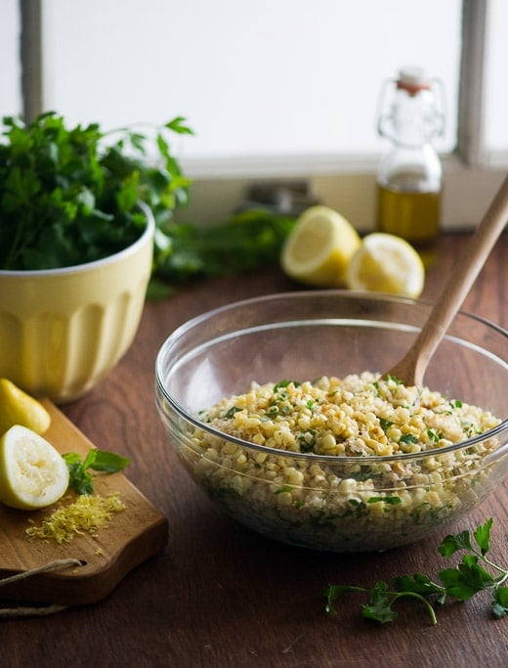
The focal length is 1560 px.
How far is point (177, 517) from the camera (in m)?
1.088
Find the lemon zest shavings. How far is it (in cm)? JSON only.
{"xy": [78, 517], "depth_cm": 104.4}
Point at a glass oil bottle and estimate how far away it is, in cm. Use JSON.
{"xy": [411, 161], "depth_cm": 140.5}
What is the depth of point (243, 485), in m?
1.004
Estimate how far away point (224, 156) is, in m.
1.503
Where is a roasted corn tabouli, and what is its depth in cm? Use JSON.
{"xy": [333, 480], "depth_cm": 98.6}
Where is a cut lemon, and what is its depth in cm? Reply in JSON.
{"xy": [319, 247], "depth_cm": 138.1}
